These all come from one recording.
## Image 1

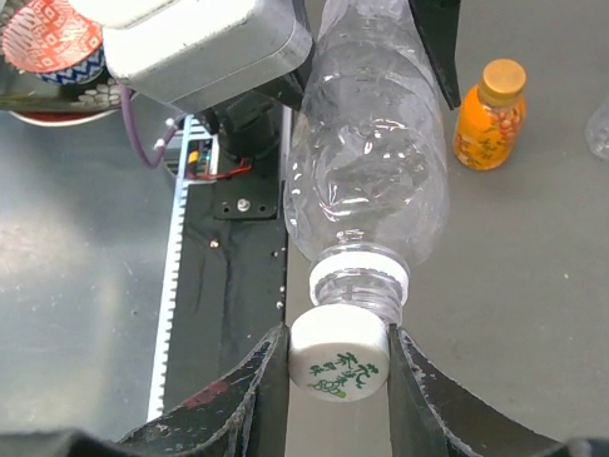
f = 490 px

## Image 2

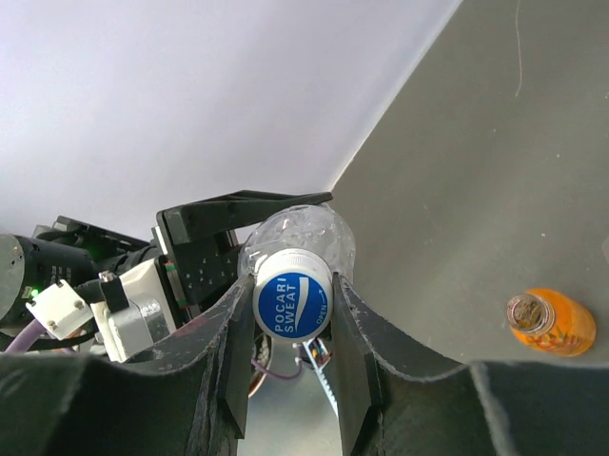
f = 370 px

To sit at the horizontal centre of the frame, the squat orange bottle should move left.
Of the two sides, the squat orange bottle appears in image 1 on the right.
